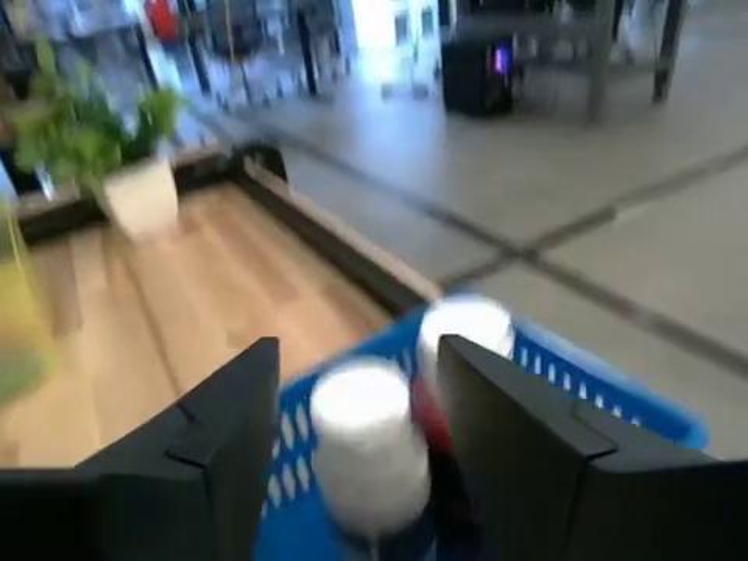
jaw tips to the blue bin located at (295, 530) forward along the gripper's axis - 0.067 m
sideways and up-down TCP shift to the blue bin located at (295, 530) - 0.022 m to the left / 0.120 m down
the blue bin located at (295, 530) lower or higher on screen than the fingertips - lower
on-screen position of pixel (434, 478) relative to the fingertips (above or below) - below
